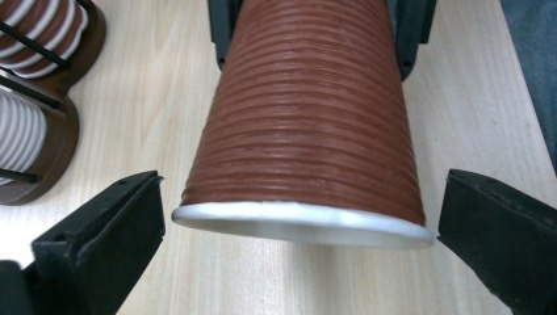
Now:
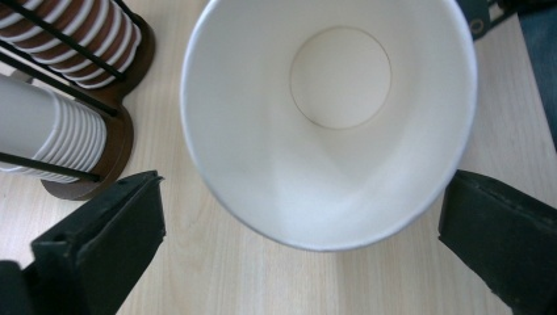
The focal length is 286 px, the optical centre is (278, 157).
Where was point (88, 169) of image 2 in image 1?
[23, 169]
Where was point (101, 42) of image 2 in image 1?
[36, 23]
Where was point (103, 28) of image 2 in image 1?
[36, 5]
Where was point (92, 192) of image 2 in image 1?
[28, 195]
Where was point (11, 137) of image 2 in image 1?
out of view
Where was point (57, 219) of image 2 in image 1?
out of view
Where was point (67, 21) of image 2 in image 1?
out of view
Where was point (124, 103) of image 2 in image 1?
[69, 94]
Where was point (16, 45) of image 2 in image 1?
out of view
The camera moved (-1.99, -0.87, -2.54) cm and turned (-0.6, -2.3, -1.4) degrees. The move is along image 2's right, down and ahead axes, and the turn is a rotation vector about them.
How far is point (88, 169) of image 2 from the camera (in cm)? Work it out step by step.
In image 1: (23, 169)
Lens distortion: small
Without the rotation = (23, 169) rotated by (0.6, 2.3, 1.4) degrees = (43, 160)
Shift in x = 43 − 88 = -45 px
Pixels from centre = 43 − 278 = -235 px
Depth = (focal length × move right − pixels from centre × move ahead) / shift = (286 × (-1.99) − (-235) × (-2.54)) / (-45) = (-569.14 − 596.9) / (-45) = -1166.04 / (-45) = 25.9 cm
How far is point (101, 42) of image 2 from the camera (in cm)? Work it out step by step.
In image 1: (36, 23)
Lens distortion: small
Without the rotation = (36, 23) rotated by (0.6, 2.3, 1.4) degrees = (57, 18)
Shift in x = 57 − 101 = -44 px
Pixels from centre = 57 − 278 = -221 px
Depth = (focal length × move right − pixels from centre × move ahead) / shift = (286 × (-1.99) − (-221) × (-2.54)) / (-44) = (-569.14 − 561.34) / (-44) = -1130.48 / (-44) = 25.7 cm
